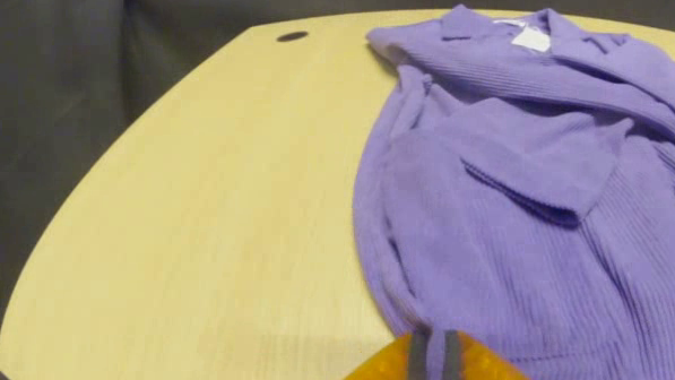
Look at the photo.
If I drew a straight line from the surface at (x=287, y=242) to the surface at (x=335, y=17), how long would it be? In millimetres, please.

685 mm

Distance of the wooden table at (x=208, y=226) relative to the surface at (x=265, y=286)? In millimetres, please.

83 mm

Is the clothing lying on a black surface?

No, the surface is pale, wood-look yellow.

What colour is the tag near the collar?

White

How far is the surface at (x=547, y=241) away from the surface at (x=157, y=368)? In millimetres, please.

253 mm

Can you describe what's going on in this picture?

A ribbed purple piece of clothing with a collar lies on a pale wood-look surface with a curved edge. At the bottom, the orange and grey gripper is pinching or touching the edge of the fabric. The area beyond the surface is dark.

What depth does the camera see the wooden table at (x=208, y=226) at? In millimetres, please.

264 mm

